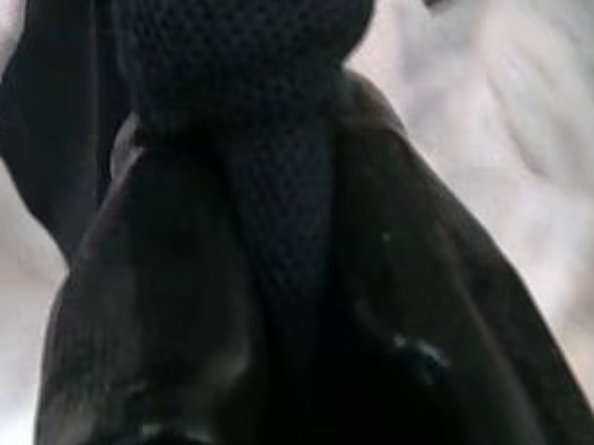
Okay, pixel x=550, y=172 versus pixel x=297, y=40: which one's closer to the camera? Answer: Pixel x=297, y=40
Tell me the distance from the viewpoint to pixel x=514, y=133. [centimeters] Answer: About 108 centimeters
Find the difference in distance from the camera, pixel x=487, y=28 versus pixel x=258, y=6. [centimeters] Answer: About 103 centimeters
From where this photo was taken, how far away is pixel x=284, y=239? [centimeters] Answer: About 6 centimeters
